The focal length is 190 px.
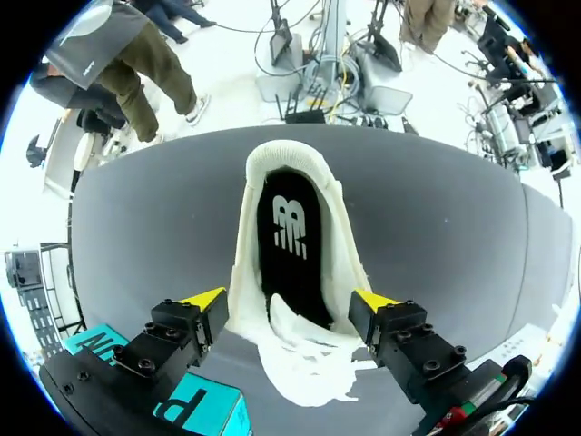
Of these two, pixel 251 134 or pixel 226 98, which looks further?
pixel 226 98

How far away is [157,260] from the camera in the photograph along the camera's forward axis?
23.2cm

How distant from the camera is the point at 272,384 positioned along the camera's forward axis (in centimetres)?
20.6

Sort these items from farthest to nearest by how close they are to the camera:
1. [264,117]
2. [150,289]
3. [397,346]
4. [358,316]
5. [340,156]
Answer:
[264,117] → [150,289] → [340,156] → [358,316] → [397,346]

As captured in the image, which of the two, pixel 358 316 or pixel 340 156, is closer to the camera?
pixel 358 316

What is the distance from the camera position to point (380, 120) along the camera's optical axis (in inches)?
31.30

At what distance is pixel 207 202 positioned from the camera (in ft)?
0.741

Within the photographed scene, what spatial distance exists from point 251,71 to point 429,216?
4.747 ft

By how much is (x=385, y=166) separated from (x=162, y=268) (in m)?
0.331

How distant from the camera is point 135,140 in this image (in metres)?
1.125

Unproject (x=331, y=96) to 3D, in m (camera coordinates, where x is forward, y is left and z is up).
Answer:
(0.825, -0.211, 0.654)

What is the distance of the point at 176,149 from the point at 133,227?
14.9 cm

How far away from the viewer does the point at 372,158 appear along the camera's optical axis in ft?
0.680

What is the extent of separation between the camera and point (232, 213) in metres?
0.221

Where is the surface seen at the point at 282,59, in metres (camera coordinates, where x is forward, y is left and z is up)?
(0.664, 0.039, 0.774)

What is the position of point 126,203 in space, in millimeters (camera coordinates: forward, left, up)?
(246, 292, 35)

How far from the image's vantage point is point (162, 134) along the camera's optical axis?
1.089 metres

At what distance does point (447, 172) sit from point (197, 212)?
0.344 metres

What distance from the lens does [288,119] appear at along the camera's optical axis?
34.39 inches

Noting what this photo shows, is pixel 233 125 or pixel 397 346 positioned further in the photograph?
pixel 233 125

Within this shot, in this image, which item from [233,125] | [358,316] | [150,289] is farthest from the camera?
[233,125]

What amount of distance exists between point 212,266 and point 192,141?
18.0 cm

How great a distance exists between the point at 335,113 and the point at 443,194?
2.748ft
